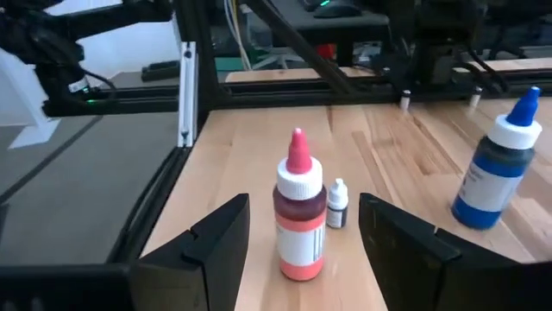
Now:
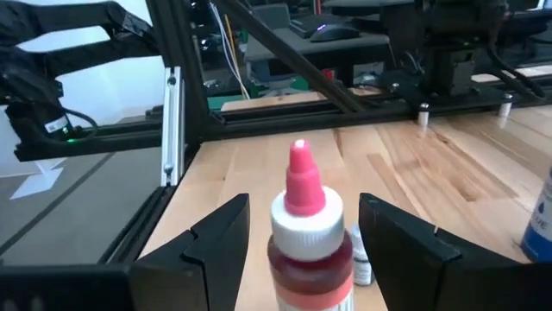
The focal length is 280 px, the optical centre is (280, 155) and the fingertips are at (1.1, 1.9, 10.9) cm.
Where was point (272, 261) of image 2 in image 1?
[275, 199]
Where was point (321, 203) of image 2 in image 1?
[309, 169]
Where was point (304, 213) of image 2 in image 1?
[298, 172]
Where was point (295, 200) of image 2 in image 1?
[293, 165]
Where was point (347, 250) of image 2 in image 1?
[322, 196]
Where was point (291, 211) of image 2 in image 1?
[290, 170]
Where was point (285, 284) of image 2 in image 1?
[281, 213]
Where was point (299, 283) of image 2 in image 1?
[290, 213]
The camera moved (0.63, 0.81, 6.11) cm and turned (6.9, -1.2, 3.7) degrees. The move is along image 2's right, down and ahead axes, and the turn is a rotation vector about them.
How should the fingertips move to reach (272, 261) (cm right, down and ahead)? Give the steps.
In image 1: (275, 199)
Lens distortion: small
Without the rotation = (275, 199) rotated by (-6.9, 1.2, -3.7) degrees = (285, 234)
Parallax in y = 234 - 261 = -27 px
Pixels from centre = 234 - 155 = 79 px
Depth = (focal length * move down - pixels from centre * move ahead) / parallax = (280 * 0.81 - 79 * 6.11) / (-27) = (226.8 - 482.69) / (-27) = -255.89 / (-27) = 9.5 cm
Right of the camera = (x - centre x) * depth / focal length = (272 - 280) * 9.5 / 280 = -0.3 cm
Down from the camera = (y - centre y) * depth / focal length = (261 - 155) * 9.5 / 280 = 3.6 cm
Offset = (right, down, depth) - fingertips = (-0.3, 3.6, 9.5) - (1.1, 1.9, 10.9) = (-1.4, 1.7, -1.4) cm
Is that point where the fingertips would close? maybe
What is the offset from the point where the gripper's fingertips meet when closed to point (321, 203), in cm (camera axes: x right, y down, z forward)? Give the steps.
In image 1: (309, 169)
Lens distortion: small
Without the rotation = (309, 169) rotated by (-6.9, 1.2, -3.7) degrees = (317, 201)
Parallax in x = 317 - 321 = -4 px, too small to triangulate
Estimated depth ~ 9.7 cm
Right of the camera = (x - centre x) * depth / focal length = (321 - 280) * 9.7 / 280 = 1.4 cm
Down from the camera = (y - centre y) * depth / focal length = (203 - 155) * 9.7 / 280 = 1.7 cm
Offset = (right, down, depth) - fingertips = (1.4, 1.7, 9.7) - (1.1, 1.9, 10.9) = (0.3, -0.2, -1.2) cm
Is that point where the fingertips would close? yes
